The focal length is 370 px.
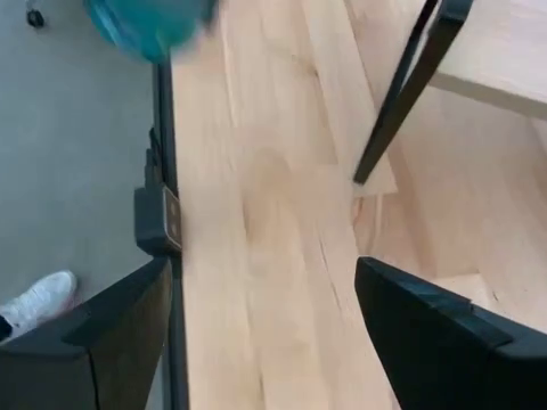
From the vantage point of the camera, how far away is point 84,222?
1175mm

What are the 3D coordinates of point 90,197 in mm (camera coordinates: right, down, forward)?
(-625, -26, 1208)

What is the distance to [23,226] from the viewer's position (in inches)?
45.75

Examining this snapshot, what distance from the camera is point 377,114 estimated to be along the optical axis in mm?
364

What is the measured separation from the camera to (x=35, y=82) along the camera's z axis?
54.17 inches

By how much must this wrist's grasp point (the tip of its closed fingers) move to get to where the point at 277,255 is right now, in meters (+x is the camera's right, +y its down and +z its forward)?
(0.004, 0.023, 0.202)

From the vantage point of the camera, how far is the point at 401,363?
88 millimetres

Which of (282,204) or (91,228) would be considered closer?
(282,204)

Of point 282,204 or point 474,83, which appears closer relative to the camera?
point 474,83

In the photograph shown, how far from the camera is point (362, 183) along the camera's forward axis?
13.27 inches

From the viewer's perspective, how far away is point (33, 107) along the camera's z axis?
1.334m

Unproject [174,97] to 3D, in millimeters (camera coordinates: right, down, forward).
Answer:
(-100, -109, 367)

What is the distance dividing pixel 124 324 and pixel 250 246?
0.247 meters

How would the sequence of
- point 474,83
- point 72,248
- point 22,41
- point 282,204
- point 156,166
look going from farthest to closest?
point 22,41, point 72,248, point 282,204, point 156,166, point 474,83

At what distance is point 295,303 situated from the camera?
11.74 inches

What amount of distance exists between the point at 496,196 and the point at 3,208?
140.1cm

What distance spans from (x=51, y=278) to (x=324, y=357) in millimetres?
1046

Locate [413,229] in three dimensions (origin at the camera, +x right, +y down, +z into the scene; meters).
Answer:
(0.115, 0.020, 0.324)

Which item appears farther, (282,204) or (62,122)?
(62,122)

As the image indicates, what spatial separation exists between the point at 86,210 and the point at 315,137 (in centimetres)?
107.5

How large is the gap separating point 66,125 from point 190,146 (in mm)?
1207

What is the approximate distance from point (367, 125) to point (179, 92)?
18.7 centimetres

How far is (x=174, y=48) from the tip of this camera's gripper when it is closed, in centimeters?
13.4

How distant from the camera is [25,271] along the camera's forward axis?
1.109m

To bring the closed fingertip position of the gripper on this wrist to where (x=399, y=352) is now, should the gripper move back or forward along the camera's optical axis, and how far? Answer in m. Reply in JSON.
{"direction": "back", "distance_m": 0.022}

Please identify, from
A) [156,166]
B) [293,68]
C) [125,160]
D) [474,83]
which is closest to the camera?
[474,83]

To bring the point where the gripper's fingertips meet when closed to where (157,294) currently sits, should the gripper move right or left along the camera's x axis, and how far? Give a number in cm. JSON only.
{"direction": "left", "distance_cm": 2.6}
